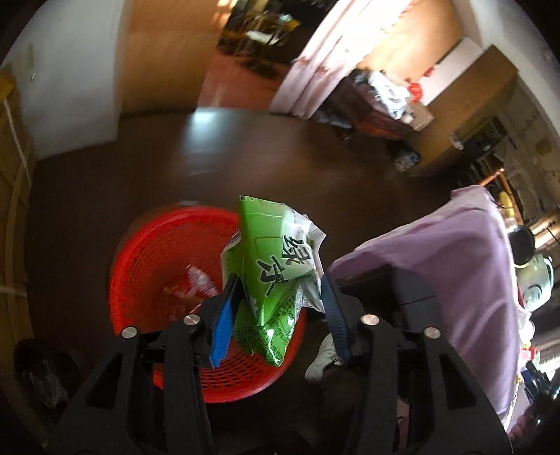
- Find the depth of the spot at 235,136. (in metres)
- About 1.179 metres from the camera.
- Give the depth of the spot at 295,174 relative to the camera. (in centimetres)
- The spot at 295,174 sits about 122.9 centimetres away.
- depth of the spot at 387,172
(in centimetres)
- Looks like 182.9 centimetres.
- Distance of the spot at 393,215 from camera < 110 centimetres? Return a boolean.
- false
